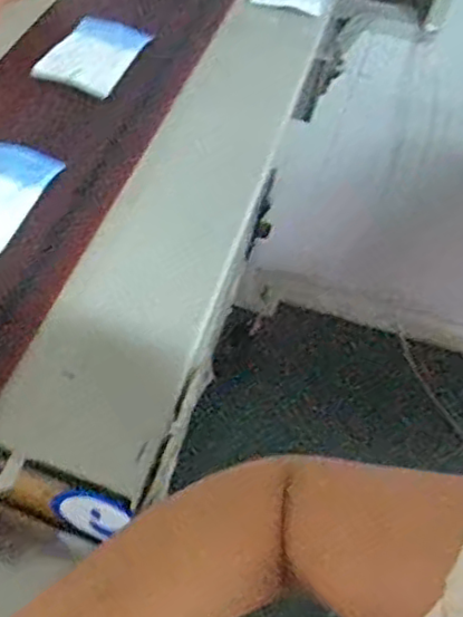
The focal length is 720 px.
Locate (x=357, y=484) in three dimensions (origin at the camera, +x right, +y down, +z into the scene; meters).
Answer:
(0.062, 0.089, 0.373)

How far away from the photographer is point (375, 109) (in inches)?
56.19

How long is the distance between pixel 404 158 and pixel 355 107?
148 mm

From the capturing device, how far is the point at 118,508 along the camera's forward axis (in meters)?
0.501

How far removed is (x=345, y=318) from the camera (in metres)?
1.703

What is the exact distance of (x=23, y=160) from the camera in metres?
0.661

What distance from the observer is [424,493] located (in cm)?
35.5

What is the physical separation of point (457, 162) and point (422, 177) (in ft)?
0.355

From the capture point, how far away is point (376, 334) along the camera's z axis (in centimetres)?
161.0

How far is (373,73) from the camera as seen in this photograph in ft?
4.411

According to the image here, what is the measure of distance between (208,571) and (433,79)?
3.669 feet

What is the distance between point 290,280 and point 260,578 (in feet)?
4.429

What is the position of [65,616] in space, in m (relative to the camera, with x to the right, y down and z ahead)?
(-0.083, 0.154, 0.346)

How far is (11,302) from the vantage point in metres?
0.590

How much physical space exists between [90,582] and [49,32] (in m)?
0.646

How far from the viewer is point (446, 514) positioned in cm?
34.5

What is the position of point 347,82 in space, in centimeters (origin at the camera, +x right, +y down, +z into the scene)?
(20.8, -41.9, 140.2)
